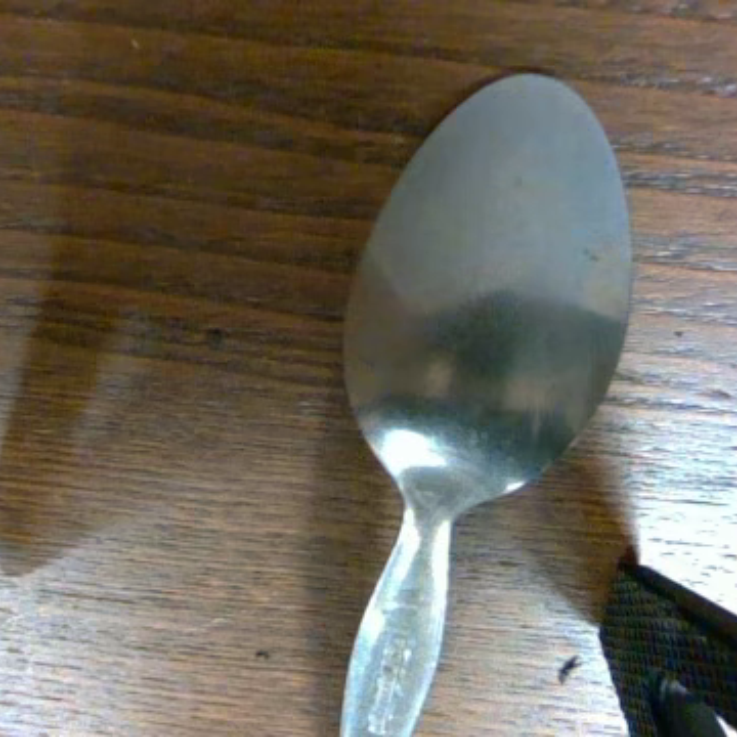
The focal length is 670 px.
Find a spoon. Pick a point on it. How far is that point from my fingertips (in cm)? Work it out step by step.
Where the fingertips would meet: pixel (288, 605), depth ~ 9.5 cm
Spoon: pixel (490, 289), depth ~ 7.2 cm
Forward = object depth - fingertip depth = 7.2 - 9.5 = -2.3 cm
Right of the fingertips ~ 2.2 cm
Down from the fingertips ~ -4.2 cm
Total distance = sqrt(forward**2 + right**2 + down**2) = sqrt((-2.3)**2 + 2.2**2 + (-4.2)**2) = 5.3 cm
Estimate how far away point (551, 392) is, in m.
0.07
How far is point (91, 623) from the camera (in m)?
0.11
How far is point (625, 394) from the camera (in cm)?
8.5
